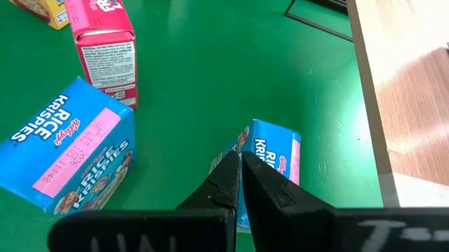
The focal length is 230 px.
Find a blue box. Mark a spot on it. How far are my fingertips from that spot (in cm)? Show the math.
Where the fingertips would meet: pixel (244, 164), depth ≈ 10.9 cm
Blue box: pixel (67, 157), depth ≈ 12.2 cm
Ahead = object depth - fingertip depth = 12.2 - 10.9 = 1.3 cm
Right of the fingertips ≈ -9.4 cm
Down from the fingertips ≈ -0.1 cm
Distance = √(ahead² + right² + down²) = √(1.3² + (-9.4)² + (-0.1)²) = 9.5 cm
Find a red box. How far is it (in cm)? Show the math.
Position in the image: (100, 24)
Edges: (80, 59), (134, 45)
Size in the image = √((134 - 80)² + (59 - 45)²) = 56 px
Real size ≈ 4.0 cm
Distance = focal length · real size / size in the image = 230 · 4.0 / 56 = 16.4 cm
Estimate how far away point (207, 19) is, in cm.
37.3
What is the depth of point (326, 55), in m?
0.427
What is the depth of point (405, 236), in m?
0.035
